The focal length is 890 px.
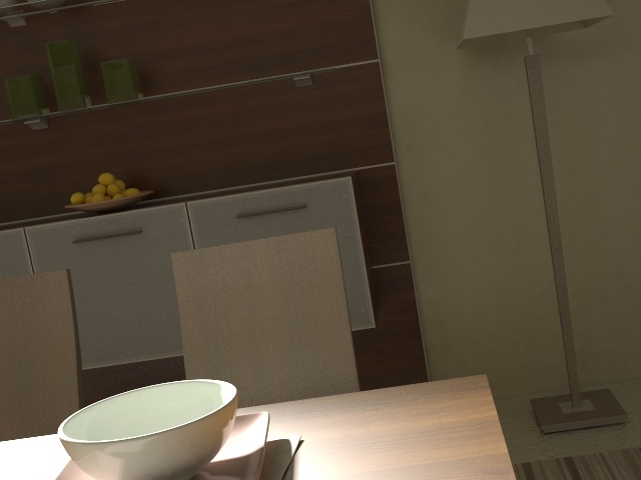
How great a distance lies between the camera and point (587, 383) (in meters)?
3.62

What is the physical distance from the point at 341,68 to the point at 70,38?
3.54ft

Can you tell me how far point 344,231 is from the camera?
3245 mm

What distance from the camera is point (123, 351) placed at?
3395 mm

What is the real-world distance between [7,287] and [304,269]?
0.64m

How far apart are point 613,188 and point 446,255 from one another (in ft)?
2.36

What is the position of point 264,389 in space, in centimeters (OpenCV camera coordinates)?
(-11, 31, 184)

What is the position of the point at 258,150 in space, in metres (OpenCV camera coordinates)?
(-0.24, -0.36, 3.58)

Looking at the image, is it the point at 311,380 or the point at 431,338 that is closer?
the point at 311,380

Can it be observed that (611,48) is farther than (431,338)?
No

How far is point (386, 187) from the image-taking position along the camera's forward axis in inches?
140

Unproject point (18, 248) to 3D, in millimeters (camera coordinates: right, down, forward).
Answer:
(-1119, 32, 3378)

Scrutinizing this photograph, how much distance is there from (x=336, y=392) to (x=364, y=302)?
146 cm

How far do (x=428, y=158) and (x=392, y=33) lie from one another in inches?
20.2

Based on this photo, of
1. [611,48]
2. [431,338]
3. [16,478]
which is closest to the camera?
[16,478]

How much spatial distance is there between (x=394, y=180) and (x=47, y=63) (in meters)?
1.45

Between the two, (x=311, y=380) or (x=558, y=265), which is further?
(x=558, y=265)

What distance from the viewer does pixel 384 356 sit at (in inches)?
144

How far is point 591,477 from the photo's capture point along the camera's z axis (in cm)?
276

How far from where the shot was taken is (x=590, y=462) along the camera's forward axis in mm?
2880

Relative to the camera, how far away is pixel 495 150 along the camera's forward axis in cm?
352

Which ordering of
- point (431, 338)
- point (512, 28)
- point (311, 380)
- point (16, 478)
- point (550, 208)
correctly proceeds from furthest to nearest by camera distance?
1. point (431, 338)
2. point (550, 208)
3. point (512, 28)
4. point (311, 380)
5. point (16, 478)

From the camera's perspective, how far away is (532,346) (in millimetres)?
3622
